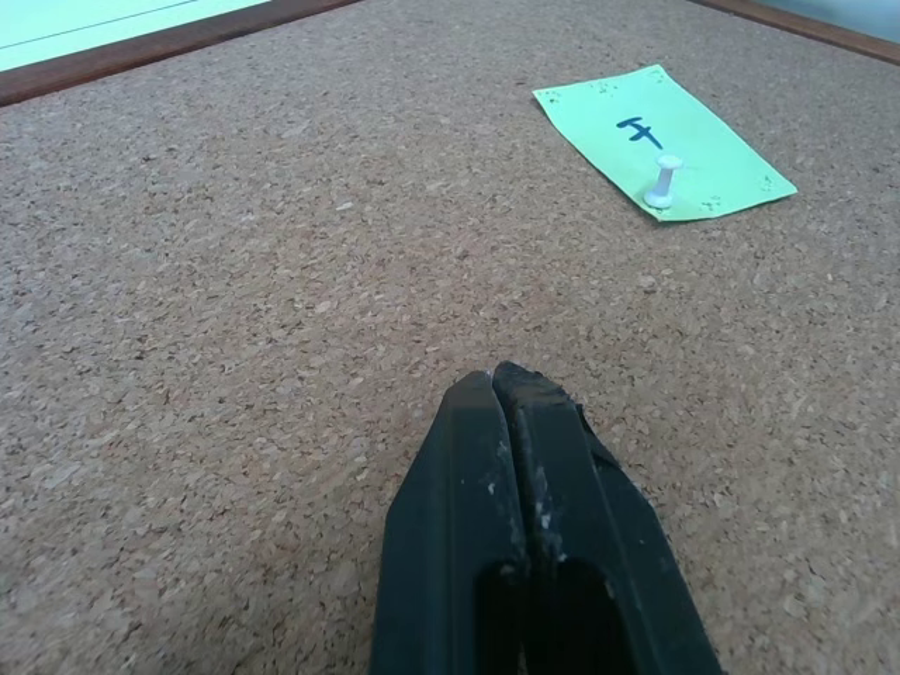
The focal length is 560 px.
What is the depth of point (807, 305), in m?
0.130
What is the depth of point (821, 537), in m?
0.093
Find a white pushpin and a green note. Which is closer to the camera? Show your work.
White pushpin: at (657, 197), depth: about 15.2 cm
Green note: at (626, 120), depth: about 18.3 cm
Comparison: 15.2 < 18.3
Answer: white pushpin
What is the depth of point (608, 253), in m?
0.138
